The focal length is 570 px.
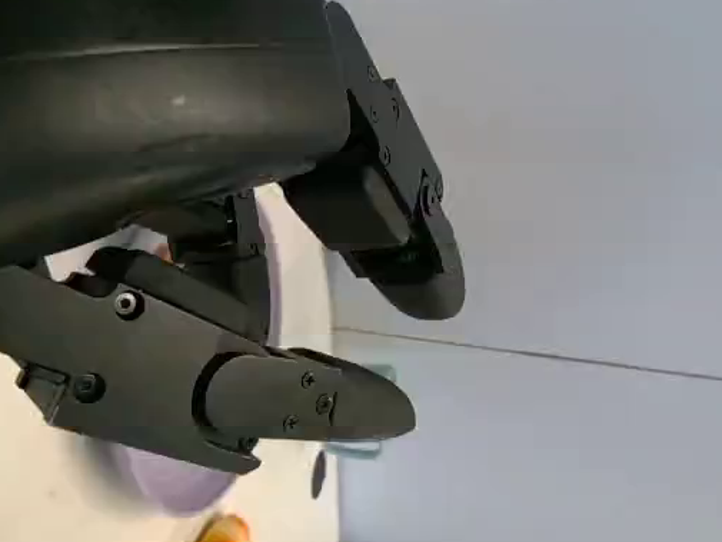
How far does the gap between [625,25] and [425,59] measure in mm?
167

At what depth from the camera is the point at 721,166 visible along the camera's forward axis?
47.9cm

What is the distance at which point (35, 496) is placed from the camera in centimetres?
23.0

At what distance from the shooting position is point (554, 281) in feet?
1.866

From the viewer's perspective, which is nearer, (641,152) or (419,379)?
(641,152)

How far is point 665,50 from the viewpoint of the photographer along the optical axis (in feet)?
1.509

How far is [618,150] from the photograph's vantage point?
50.2 centimetres

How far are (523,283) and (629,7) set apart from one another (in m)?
0.262

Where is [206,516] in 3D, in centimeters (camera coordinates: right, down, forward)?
(-10.8, 17.3, 38.5)

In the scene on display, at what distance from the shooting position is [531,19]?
48.4 cm

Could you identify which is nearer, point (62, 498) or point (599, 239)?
point (62, 498)

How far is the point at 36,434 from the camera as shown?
0.228m

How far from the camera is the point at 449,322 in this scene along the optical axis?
62.4 centimetres

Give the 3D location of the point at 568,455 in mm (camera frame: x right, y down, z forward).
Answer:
(241, 216, 648)

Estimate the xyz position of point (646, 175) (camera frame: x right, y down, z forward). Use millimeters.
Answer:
(254, -85, 502)

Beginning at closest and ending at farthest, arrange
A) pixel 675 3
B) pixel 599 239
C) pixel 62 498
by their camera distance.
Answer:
1. pixel 62 498
2. pixel 675 3
3. pixel 599 239

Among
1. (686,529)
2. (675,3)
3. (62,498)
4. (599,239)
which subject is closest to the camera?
(62,498)

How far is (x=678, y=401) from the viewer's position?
1.898ft

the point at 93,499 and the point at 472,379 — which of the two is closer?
the point at 93,499

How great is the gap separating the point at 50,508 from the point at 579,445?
1.847 feet

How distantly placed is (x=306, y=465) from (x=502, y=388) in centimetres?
23.8

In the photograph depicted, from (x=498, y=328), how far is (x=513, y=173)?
0.558 feet

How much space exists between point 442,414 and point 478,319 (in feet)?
0.463
